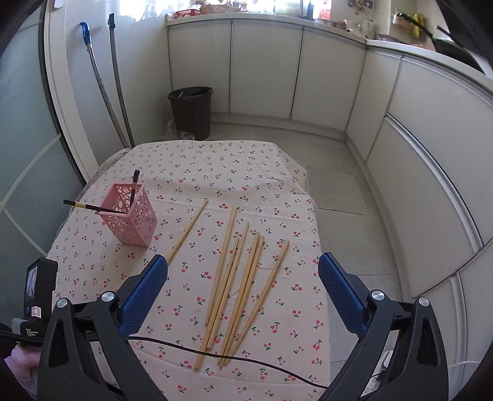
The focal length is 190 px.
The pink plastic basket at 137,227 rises 89 mm from the work surface.
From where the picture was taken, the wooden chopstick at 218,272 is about 296 mm away.
